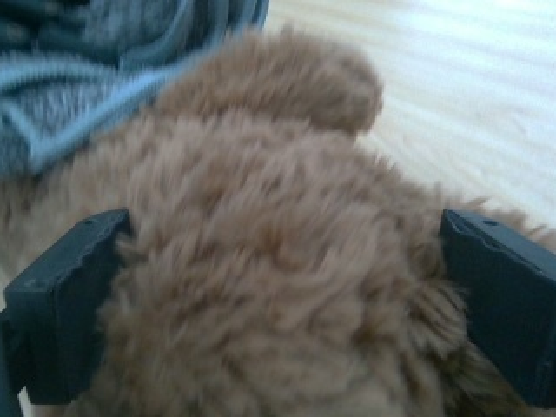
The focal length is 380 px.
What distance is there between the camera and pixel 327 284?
0.079m

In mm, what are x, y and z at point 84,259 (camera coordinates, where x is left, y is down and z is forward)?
(36, 10, 68)

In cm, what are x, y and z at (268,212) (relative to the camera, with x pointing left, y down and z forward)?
(0.2, 0.1, 8.6)

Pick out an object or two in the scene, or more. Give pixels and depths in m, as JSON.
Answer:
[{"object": "plush toy", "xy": [273, 174], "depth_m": 0.092}]

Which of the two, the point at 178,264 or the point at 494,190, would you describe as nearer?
the point at 178,264

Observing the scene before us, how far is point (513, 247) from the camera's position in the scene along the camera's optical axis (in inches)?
3.07

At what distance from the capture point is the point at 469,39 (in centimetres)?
34.0

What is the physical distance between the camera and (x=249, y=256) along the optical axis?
8.1 cm

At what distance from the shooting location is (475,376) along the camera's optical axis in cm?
8.3

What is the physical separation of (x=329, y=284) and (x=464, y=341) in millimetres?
33

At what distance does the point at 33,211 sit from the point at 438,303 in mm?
113

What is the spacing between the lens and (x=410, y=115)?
279mm

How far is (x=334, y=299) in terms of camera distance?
7.8cm

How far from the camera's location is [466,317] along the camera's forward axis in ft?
0.285

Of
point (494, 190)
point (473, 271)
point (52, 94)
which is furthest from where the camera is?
point (494, 190)

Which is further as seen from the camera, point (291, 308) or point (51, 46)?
point (51, 46)

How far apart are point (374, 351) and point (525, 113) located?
0.849ft
